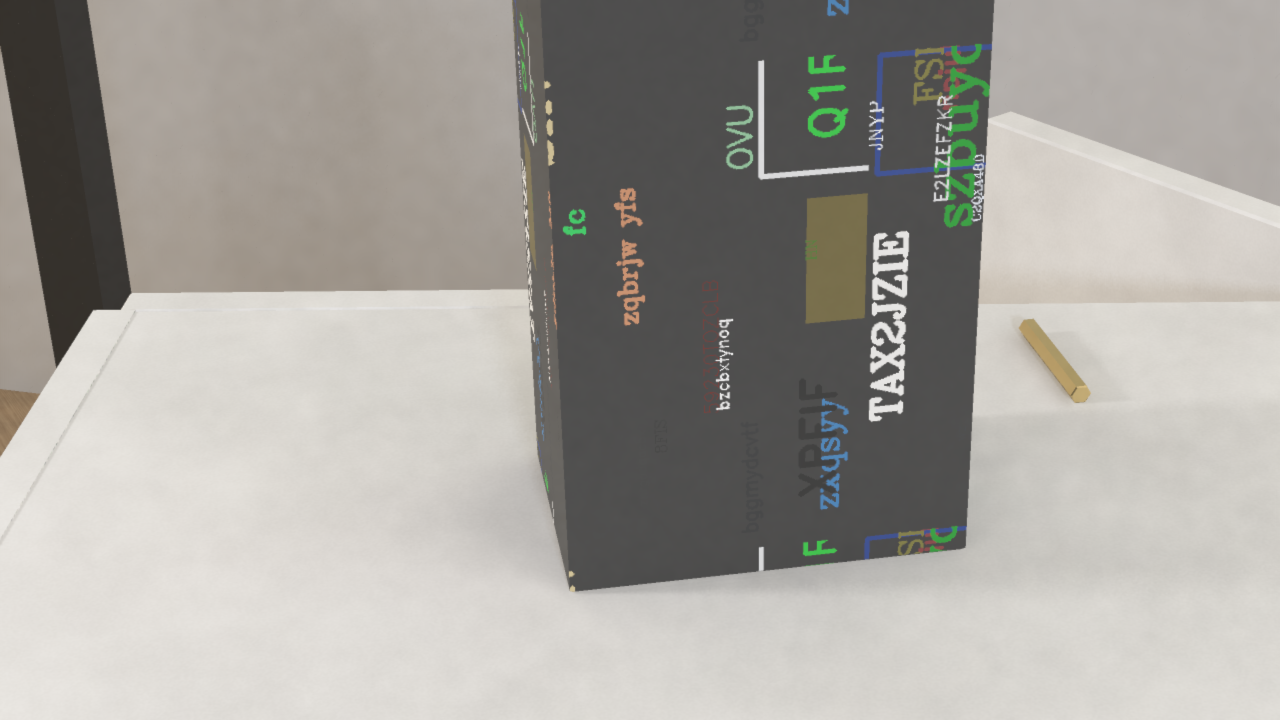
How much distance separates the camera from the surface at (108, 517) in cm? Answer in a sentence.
Seen from the camera, the surface at (108, 517) lies at a depth of 52.8 cm.
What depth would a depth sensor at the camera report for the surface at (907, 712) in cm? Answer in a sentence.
Relative to the camera, the surface at (907, 712) sits at a depth of 44.5 cm.
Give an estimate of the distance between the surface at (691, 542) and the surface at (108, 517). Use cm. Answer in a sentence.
From the surface at (691, 542) to the surface at (108, 517) it is 15.4 cm.
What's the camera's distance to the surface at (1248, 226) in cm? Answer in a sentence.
The picture puts the surface at (1248, 226) at a depth of 68.6 cm.
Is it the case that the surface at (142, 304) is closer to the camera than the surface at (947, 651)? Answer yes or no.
no
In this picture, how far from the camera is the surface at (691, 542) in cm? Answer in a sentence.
The surface at (691, 542) is at a depth of 48.9 cm.
